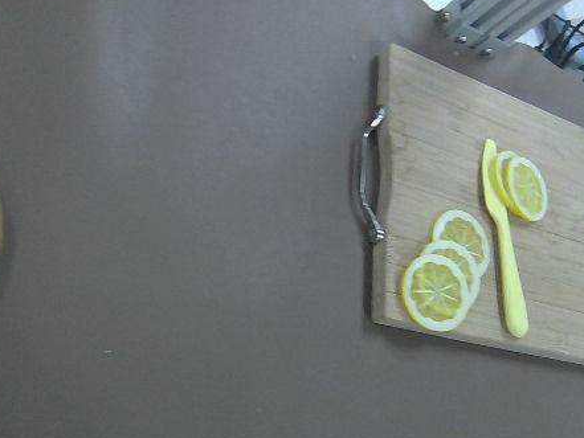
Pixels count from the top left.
Where in the image do you see the board, and how far from the camera (in centimetres)? (575,261), 55.7 cm
